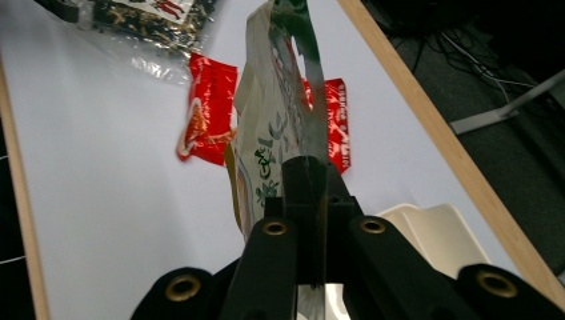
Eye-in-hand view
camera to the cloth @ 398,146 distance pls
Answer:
I can't find the cloth in this picture.
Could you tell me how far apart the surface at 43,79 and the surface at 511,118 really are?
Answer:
~1968 mm
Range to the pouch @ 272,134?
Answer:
~125 mm
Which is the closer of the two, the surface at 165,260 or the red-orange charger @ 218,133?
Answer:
This image doesn't seem to have a red-orange charger in it.
